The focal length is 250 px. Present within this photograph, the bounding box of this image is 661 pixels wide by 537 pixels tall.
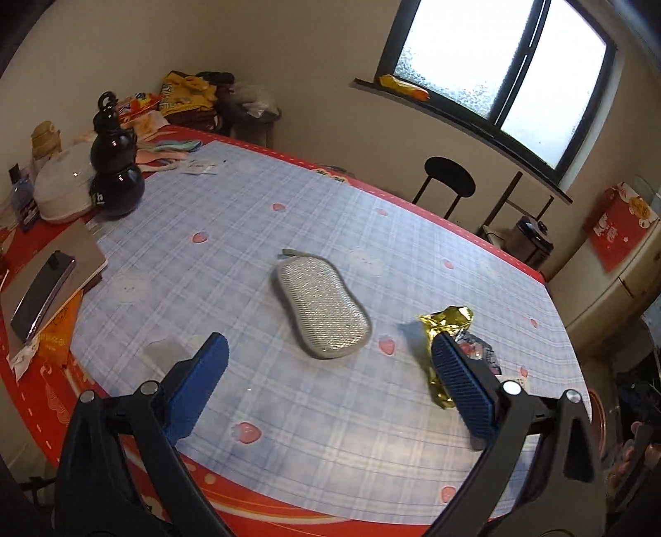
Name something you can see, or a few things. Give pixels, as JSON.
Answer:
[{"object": "frosted window", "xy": [502, 66]}]

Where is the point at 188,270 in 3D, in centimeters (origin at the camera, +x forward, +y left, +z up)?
(32.6, 20.4, -0.9)

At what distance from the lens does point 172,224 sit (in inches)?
14.72

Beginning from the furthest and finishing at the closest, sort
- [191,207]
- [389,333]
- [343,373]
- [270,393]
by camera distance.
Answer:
[191,207]
[389,333]
[343,373]
[270,393]

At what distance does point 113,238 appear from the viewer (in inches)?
12.43

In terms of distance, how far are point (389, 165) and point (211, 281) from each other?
1.22m

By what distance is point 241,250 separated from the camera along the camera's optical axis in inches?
14.85

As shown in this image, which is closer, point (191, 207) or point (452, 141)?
point (191, 207)

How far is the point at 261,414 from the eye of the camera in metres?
0.23

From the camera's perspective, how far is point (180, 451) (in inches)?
6.83

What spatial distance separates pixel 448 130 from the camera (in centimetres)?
109.2

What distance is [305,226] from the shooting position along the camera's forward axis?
1.479ft

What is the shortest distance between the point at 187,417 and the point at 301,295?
0.27 m

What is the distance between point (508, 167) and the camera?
113.7cm

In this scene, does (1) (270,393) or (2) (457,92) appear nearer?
(1) (270,393)

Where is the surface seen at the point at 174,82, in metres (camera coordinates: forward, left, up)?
(0.709, 0.660, 0.767)

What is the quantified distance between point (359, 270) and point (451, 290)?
0.608ft

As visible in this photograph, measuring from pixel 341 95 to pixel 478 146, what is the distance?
2.568ft
